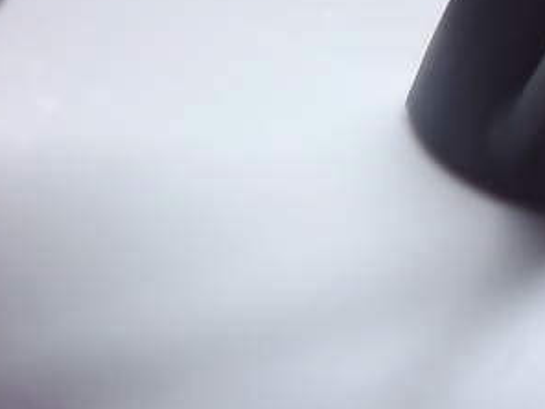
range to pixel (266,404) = 284 mm
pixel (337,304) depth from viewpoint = 332 mm
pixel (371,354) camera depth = 312 mm
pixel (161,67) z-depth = 464 mm
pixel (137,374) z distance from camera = 286 mm
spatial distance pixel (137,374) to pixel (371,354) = 85 mm
